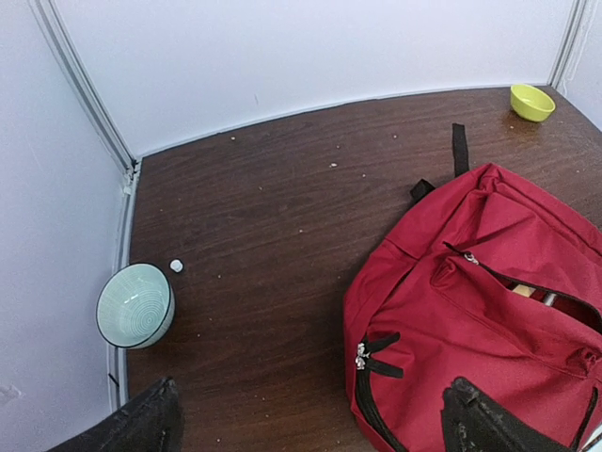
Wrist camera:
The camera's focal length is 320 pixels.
> How far into the scene is the spot at pixel [388, 72], counting from the camera (meters)?
0.611 m
> Let me know whether the table at [315, 425] is farther from the camera than 0.47 m. True or false?
false
> Could you estimate how far the pale teal bowl at [136, 305] is from the camera (meters)?
0.369 m
> Compare the depth of the spot at pixel [71, 97] and the spot at pixel [138, 319]. Which is farther?
the spot at pixel [71, 97]
> Does the spot at pixel [513, 185] appear deeper in the image than the spot at pixel [119, 120]? True or false?
false
